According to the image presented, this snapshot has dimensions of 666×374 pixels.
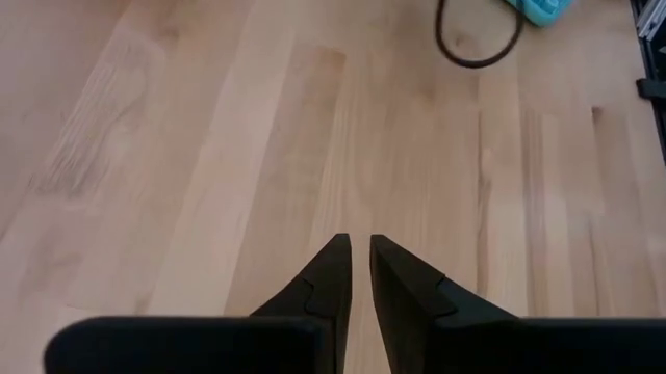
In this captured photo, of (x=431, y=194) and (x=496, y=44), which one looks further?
(x=496, y=44)

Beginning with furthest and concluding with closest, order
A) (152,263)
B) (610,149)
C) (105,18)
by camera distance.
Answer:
1. (610,149)
2. (105,18)
3. (152,263)

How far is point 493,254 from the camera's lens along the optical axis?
28.3 centimetres

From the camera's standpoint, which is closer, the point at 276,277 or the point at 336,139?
the point at 276,277

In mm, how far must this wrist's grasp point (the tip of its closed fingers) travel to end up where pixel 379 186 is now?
172

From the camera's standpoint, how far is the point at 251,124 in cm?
27.0

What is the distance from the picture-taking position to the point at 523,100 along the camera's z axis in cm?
35.1

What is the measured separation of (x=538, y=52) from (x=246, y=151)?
348mm

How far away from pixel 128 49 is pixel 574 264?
420 millimetres

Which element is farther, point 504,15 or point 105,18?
point 504,15

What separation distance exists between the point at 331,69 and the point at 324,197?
12.4 centimetres

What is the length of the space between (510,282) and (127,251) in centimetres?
29.0

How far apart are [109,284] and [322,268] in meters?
0.198

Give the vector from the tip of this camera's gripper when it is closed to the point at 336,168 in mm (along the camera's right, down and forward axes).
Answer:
(-9, -37, 165)

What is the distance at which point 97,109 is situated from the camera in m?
0.245

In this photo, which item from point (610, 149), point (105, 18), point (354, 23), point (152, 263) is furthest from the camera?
point (610, 149)

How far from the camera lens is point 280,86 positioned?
0.287 m

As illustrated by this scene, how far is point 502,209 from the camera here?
30.0cm

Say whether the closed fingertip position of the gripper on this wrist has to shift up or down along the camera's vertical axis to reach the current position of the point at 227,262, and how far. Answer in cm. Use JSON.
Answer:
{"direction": "down", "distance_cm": 3.1}

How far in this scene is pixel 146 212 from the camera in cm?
23.0

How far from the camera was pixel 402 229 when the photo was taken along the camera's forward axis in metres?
0.271

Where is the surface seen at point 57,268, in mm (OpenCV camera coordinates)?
(-173, 49, 207)

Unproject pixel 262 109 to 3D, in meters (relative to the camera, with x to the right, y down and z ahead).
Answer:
(-0.060, -0.066, 0.276)

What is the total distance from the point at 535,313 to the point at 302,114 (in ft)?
0.829

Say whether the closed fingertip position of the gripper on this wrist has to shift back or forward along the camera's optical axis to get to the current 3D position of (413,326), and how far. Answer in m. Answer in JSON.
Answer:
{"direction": "back", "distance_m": 0.038}

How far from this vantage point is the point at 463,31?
0.363m

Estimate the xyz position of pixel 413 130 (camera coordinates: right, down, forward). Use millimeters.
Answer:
(70, -54, 305)
